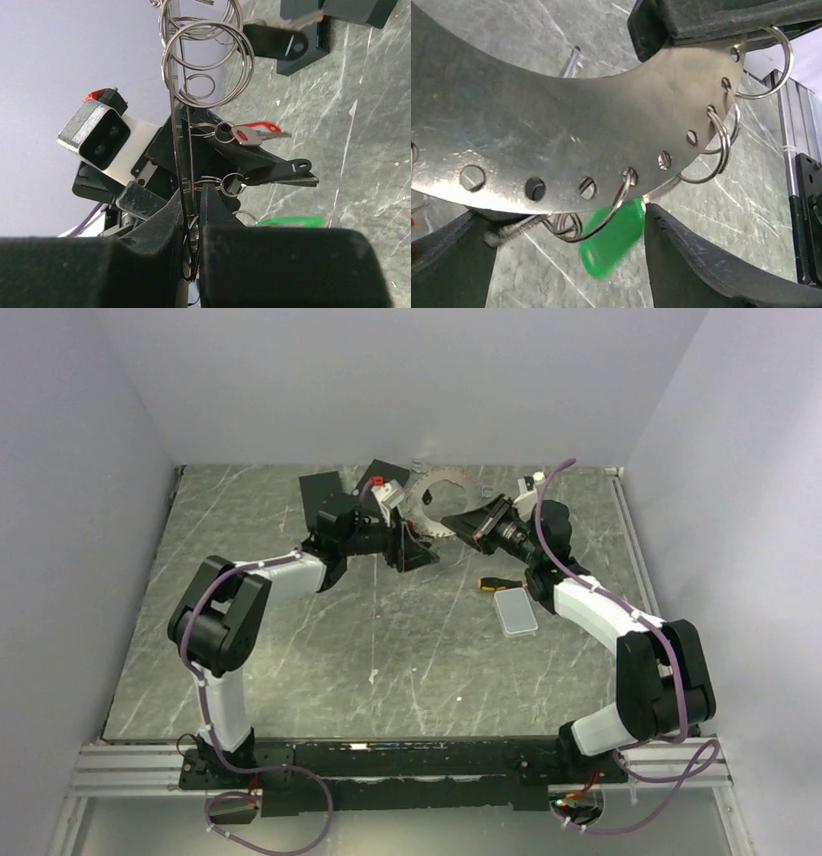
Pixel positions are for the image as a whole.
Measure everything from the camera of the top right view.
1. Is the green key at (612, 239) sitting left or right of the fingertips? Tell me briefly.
The green key at (612, 239) lies to the gripper's right.
